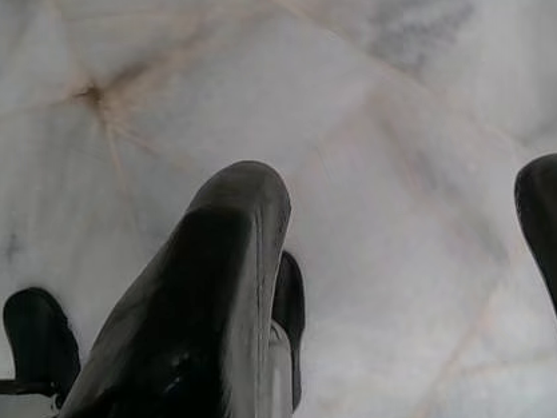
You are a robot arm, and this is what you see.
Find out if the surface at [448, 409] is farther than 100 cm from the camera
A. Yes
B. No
B. No
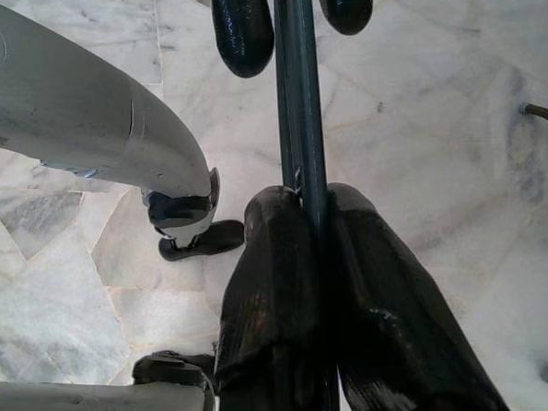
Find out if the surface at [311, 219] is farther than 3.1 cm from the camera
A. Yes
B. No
A. Yes
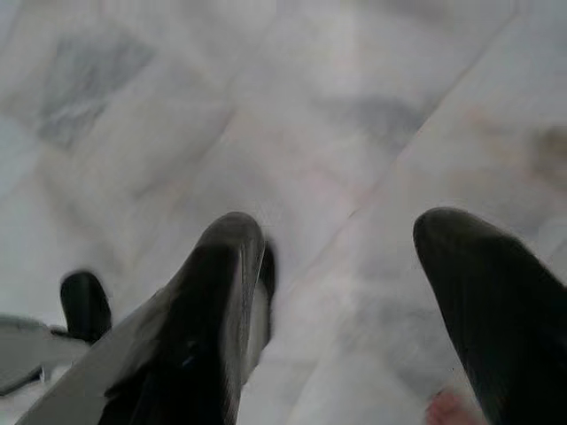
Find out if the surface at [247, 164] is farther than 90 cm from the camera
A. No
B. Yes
A. No
